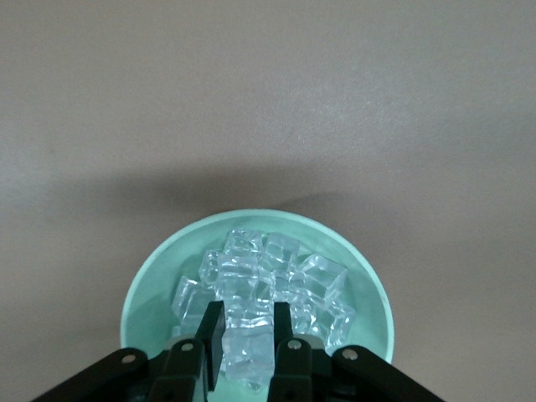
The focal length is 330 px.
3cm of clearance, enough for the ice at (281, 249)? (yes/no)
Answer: yes
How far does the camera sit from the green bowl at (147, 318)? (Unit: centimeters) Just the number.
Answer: 17.9
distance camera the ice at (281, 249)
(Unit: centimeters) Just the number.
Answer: 19.3
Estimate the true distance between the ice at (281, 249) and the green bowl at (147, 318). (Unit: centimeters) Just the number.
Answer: 8.5
